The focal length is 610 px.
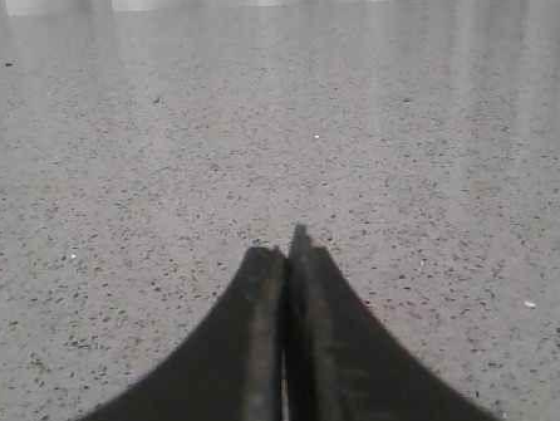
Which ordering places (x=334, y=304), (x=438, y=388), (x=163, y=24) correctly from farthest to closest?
(x=163, y=24) > (x=334, y=304) > (x=438, y=388)

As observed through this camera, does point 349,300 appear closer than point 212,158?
Yes

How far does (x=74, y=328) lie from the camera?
235mm

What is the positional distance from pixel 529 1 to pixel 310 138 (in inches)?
17.24

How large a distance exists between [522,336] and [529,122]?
200 millimetres

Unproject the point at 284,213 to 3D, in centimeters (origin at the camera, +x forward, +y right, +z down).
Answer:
(29.9, 0.2, 0.1)

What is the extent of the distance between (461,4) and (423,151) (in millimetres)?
406

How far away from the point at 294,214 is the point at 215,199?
1.71 inches

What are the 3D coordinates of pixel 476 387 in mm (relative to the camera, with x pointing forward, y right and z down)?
(202, 62, 56)

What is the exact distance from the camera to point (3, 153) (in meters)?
0.376

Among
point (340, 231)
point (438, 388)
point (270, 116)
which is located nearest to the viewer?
point (438, 388)

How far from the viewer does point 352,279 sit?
0.258 metres

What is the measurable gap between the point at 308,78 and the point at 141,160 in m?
0.171

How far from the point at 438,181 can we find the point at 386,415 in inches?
10.34

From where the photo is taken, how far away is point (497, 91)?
1.411ft

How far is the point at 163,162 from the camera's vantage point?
1.162 ft

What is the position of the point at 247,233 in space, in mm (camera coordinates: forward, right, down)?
(286, -15, 10)

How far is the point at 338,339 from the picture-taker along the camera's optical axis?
3.36 inches

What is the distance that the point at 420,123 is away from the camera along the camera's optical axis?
0.385 metres

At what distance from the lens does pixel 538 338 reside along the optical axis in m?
0.219

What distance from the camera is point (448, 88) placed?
440 millimetres

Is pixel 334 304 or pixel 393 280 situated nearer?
pixel 334 304

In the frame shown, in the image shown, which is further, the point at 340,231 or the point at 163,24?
the point at 163,24
